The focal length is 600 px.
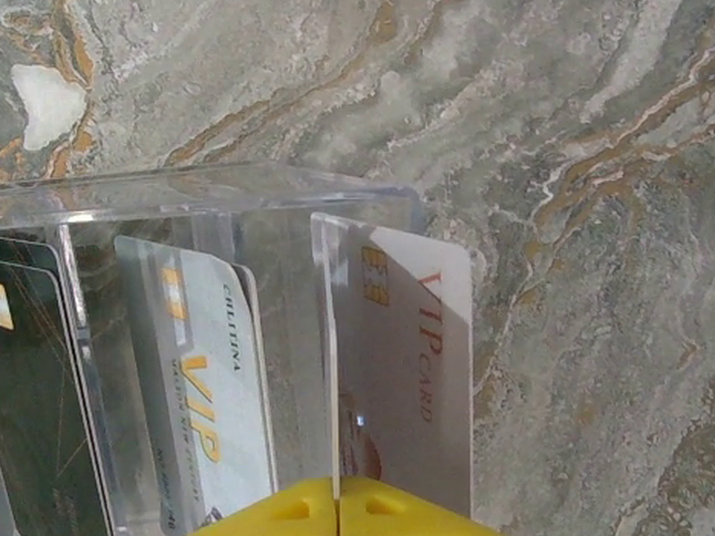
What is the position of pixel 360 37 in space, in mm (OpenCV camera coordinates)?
(1, -62, 161)

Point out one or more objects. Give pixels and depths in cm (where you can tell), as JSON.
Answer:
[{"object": "clear rack", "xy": [216, 201]}, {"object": "white card", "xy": [421, 363], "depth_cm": 11.3}]

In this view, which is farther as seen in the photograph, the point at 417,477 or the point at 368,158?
the point at 368,158

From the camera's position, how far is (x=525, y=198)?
0.181m

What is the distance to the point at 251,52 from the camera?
157 mm

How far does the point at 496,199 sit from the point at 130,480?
0.455ft

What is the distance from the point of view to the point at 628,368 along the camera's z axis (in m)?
0.203

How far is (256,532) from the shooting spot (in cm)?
7.1

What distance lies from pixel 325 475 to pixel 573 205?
114 millimetres

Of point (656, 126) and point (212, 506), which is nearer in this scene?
point (212, 506)

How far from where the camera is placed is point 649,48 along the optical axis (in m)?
0.177

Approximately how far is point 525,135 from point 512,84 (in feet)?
0.049

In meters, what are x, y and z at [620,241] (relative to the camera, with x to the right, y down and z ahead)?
(0.082, -0.008, 0.191)

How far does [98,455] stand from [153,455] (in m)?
0.030

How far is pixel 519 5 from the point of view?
16.7 cm

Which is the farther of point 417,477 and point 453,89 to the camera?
point 453,89

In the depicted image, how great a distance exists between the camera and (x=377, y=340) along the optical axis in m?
0.124

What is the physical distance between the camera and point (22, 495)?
154 mm
